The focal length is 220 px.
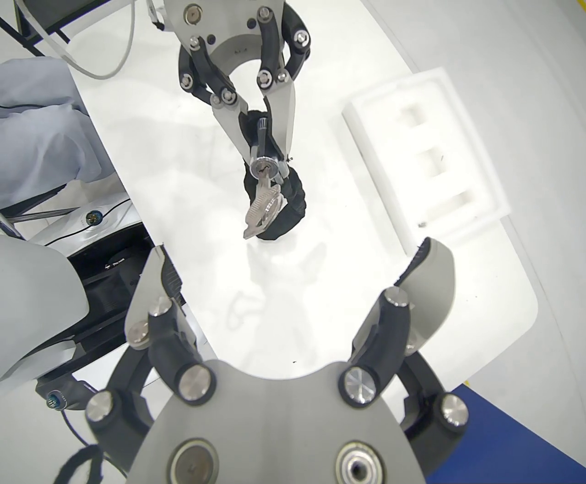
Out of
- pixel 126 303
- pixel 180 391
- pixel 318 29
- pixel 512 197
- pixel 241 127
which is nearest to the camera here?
pixel 180 391

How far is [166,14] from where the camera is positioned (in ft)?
0.404

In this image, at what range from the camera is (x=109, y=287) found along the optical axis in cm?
68.4

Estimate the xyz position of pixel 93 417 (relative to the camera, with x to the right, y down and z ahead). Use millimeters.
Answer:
(-57, 55, 59)

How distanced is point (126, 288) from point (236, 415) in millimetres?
830

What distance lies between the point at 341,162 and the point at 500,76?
1.544 metres

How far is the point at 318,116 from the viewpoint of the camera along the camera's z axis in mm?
416

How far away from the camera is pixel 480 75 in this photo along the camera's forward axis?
1.101 m

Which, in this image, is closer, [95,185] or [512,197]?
[95,185]

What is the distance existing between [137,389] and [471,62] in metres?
1.821

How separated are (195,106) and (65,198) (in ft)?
3.263

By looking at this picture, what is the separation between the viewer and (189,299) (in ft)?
1.268

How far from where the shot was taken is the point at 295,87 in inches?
16.37

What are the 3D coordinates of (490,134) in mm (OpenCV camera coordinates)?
(1108, -528, 1080)

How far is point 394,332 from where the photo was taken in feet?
0.234

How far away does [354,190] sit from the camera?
412 mm

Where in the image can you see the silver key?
(260, 209)

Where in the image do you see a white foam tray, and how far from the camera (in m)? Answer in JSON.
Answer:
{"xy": [366, 136], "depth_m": 0.383}

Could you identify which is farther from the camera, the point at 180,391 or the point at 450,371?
the point at 450,371
